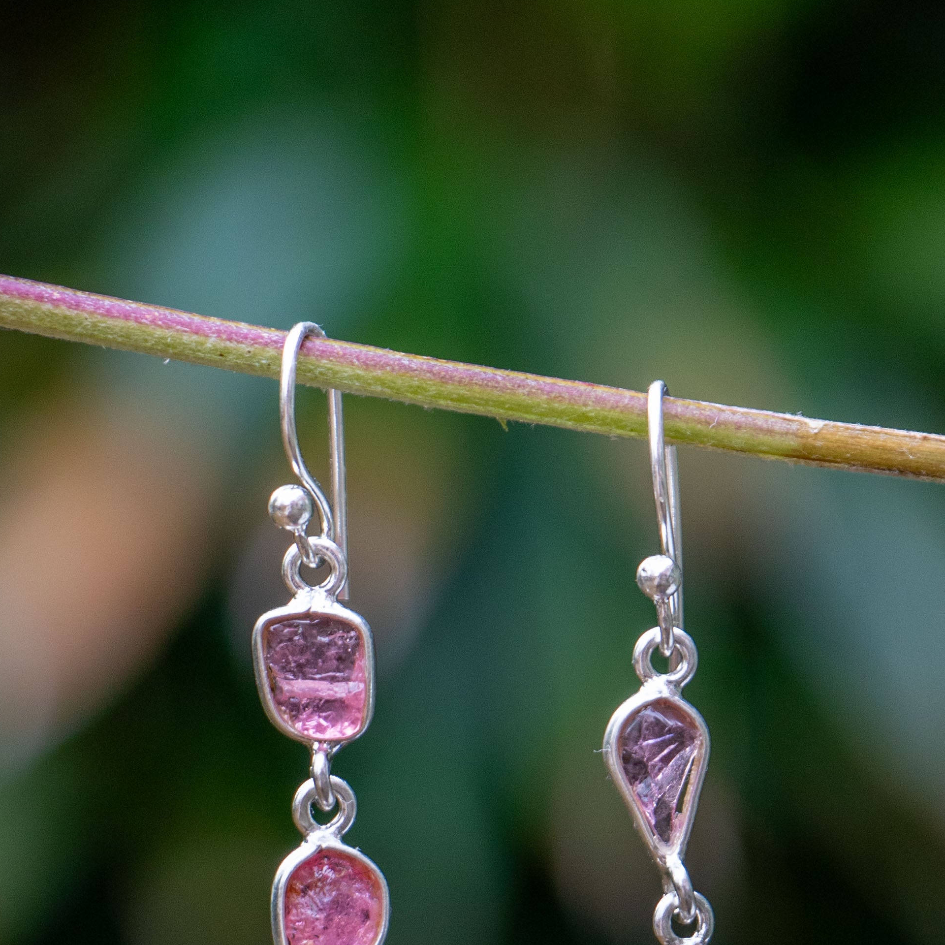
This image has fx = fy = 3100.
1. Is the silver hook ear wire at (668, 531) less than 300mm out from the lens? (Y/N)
Y.
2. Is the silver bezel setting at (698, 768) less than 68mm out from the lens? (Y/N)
N.
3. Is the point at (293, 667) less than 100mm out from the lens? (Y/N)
N.
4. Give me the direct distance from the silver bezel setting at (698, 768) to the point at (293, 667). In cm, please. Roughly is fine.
2cm.
